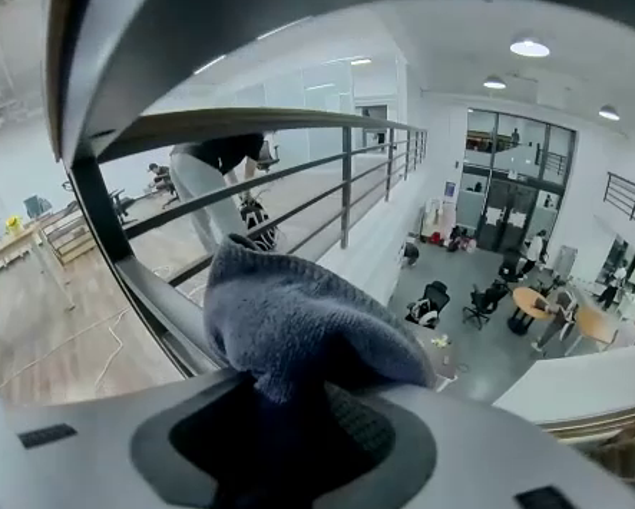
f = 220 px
[request] Nearer to camera: the grey-blue cloth at pixel 303,323, or the spot at 449,260? Reply in plain English.
[reply] Going with the grey-blue cloth at pixel 303,323.
[request] Depth estimate for the spot at 437,121, please. [m] Round it. Reply in plain English.
[reply] Close to 5.9 metres.
[request] Less than 7 metres between the lens and the spot at 271,79? Return a boolean.
[reply] true
[request] In this picture, how far from the camera is the spot at 422,258 (m)? Round it. Reply in plain English.
[reply] 6.7 metres from the camera.
[request] What is the true 3D distance from the grey-blue cloth at pixel 303,323 to the spot at 422,258 (m)? Round it. Reply in plain English.
[reply] Estimated: 7.4 metres.
